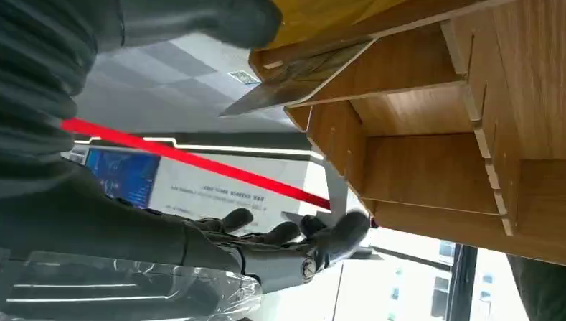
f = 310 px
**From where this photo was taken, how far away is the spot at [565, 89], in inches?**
About 5.8 in

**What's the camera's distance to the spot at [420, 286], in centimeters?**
About 314.6 cm

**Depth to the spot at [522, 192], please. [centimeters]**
About 19.2 cm

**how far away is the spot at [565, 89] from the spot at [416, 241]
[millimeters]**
About 3516 mm

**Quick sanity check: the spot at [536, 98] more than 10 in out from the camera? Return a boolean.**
False

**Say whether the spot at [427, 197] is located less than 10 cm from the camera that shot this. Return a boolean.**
False

